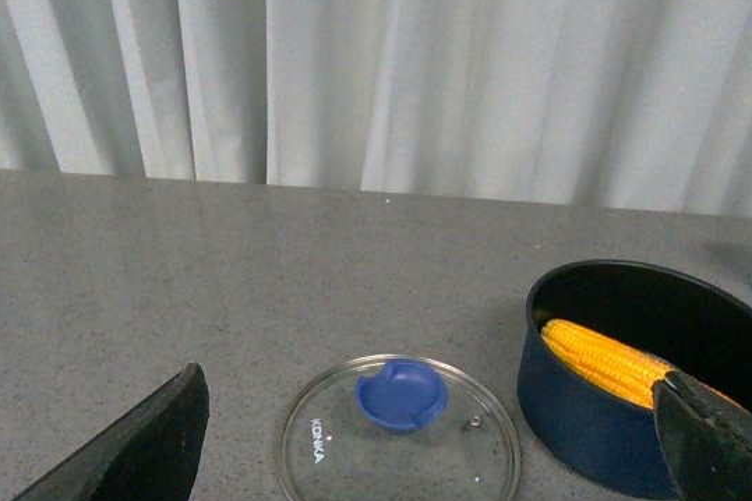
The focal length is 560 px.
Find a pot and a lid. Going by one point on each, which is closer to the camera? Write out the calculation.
Pot: pixel (659, 310), depth ≈ 44.6 cm
Lid: pixel (398, 457), depth ≈ 38.1 cm
Comparison: 38.1 < 44.6
Closer to the camera: lid
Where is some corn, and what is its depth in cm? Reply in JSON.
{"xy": [618, 367], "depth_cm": 36.7}
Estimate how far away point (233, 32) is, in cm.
65.2
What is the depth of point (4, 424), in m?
0.401
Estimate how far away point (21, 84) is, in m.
0.736
